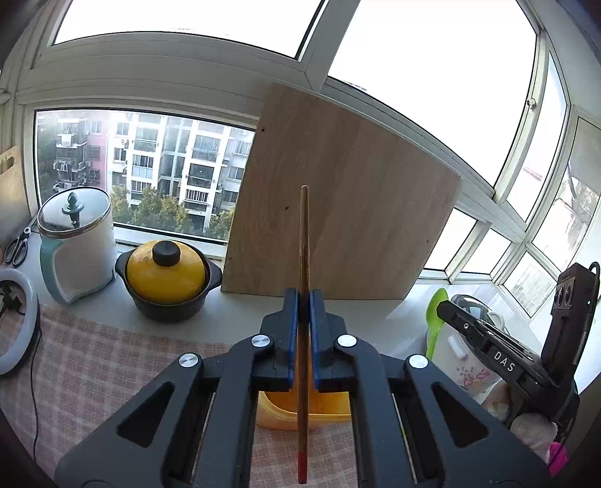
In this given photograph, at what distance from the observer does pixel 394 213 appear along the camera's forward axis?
492 mm

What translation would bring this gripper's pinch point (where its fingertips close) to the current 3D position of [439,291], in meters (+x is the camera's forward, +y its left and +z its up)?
(0.061, -0.133, -0.018)

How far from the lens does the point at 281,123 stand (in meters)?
0.340

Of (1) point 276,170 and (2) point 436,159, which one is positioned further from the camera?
(2) point 436,159

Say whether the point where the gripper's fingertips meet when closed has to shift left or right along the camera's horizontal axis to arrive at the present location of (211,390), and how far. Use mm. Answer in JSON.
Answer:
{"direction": "left", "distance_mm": 32}

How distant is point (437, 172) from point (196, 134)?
0.549 metres

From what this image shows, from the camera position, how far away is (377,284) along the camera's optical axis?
59.0cm

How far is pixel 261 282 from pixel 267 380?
0.420m

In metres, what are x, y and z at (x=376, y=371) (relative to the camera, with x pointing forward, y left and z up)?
(0.061, -0.023, -0.042)

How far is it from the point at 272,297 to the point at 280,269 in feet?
0.253

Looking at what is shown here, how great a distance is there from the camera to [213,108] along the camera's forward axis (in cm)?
32.6

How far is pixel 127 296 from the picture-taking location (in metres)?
0.341

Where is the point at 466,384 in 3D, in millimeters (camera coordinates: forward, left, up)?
(339, -369, -332)

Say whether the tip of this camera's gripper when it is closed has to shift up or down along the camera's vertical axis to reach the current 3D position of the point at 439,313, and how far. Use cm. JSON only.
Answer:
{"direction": "down", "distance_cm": 3.8}

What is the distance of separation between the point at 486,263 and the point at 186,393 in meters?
1.595

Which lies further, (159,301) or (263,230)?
(263,230)

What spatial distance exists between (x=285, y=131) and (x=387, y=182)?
0.771ft

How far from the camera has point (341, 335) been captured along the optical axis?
0.269 ft

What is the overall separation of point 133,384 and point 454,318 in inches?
16.45

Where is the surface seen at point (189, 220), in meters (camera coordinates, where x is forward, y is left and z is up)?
(0.505, 0.268, 0.039)

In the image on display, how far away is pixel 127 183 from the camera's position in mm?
406

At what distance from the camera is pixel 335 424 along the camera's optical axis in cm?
28.6

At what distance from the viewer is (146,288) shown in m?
0.293

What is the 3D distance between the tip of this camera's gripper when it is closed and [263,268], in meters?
0.339

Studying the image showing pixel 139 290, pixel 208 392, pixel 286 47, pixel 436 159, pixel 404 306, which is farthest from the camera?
pixel 404 306

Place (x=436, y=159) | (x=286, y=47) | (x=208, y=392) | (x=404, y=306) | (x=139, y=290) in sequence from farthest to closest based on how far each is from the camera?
(x=404, y=306) → (x=436, y=159) → (x=286, y=47) → (x=139, y=290) → (x=208, y=392)

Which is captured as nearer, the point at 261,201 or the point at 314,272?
the point at 261,201
